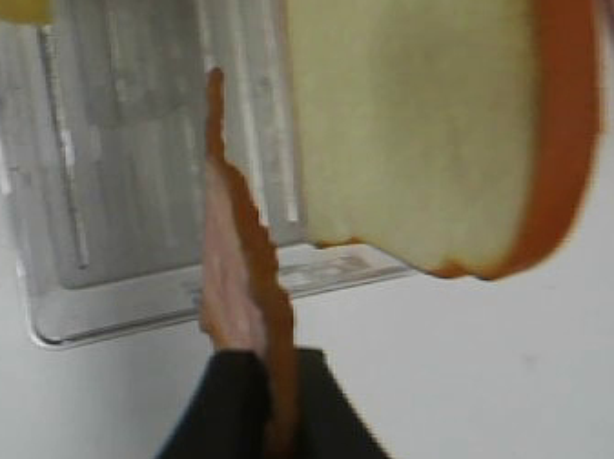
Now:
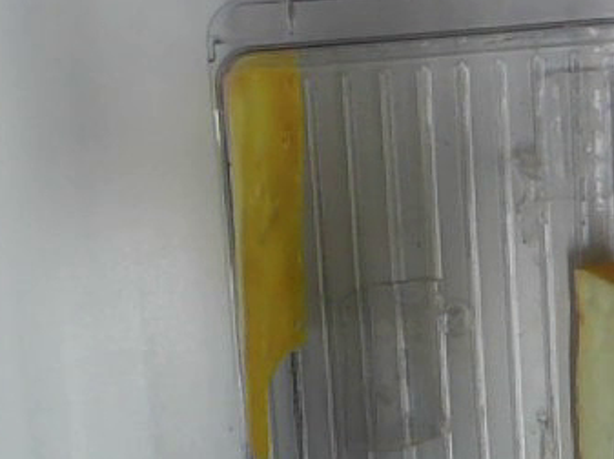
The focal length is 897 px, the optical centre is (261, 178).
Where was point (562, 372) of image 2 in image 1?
[278, 46]
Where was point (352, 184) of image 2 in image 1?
out of view
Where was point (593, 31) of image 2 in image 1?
out of view
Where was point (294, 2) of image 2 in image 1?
out of view
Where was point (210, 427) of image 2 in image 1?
out of view
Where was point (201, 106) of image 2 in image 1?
out of view
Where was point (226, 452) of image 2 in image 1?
out of view
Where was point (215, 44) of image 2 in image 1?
out of view
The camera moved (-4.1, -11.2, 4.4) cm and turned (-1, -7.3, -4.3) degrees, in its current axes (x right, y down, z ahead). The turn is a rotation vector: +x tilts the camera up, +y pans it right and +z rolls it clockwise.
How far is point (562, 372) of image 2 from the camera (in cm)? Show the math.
Match in image 1: (278, 46)
Lens distortion: small
With the camera's turn undone = (278, 46) rotated by (1, 7.3, 4.3) degrees = (404, 34)
Parallax in y = 34 - 372 = -338 px
Pixels from centre = 34 - 178 = -144 px
Depth = (focal length * move down - pixels from centre * move ahead) / parallax = (897 * (-11.2) - (-144) * 4.4) / (-338) = (-10046.4 - (-633.6)) / (-338) = -9412.8 / (-338) = 27.8 cm
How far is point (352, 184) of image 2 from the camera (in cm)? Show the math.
Match in image 1: out of view, so can't triangulate
Depth by eye: about 27.0 cm
